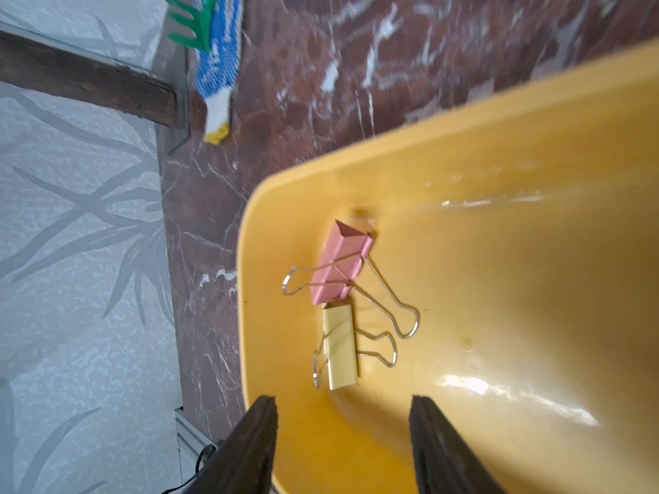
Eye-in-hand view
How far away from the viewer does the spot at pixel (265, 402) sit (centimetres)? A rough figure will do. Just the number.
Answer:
9
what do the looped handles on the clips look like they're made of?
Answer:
thin metal wire
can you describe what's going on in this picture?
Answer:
a gripper is reaching over a yellow bin that has a couple of binder clips lying in it. the bin sits on a dark reddish surface with white veins, and there's a pale leaf-patterned area off to the left. a green thing and a blue and yellow item are near the top edge.
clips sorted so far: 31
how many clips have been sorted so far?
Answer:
31 clips have been sorted so far.
